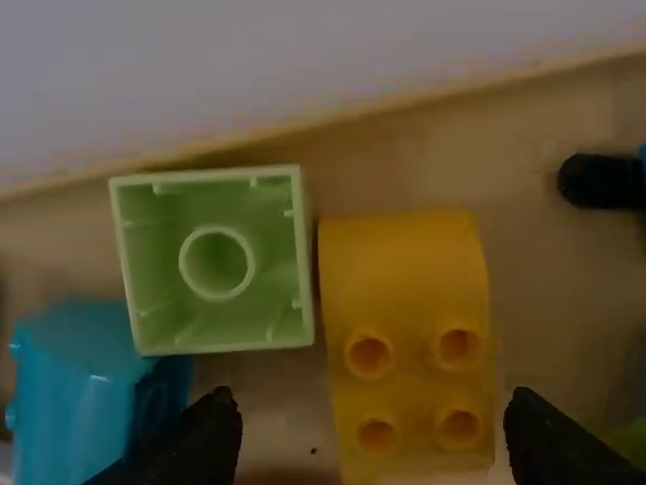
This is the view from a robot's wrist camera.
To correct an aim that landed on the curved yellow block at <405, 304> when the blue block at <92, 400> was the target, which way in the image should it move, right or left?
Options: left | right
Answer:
left
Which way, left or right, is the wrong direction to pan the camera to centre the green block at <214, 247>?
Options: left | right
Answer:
right
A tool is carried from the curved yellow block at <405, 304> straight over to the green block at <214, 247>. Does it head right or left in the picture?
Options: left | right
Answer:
left
